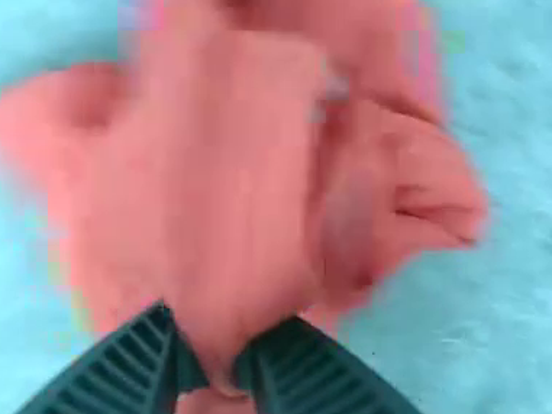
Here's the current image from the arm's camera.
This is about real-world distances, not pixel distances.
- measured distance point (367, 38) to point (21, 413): 16.1cm
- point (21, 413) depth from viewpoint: 9.1cm
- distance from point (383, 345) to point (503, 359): 4.3cm
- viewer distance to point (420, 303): 24.5cm
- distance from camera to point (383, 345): 24.6cm
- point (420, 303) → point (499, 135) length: 6.8cm
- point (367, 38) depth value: 21.2cm
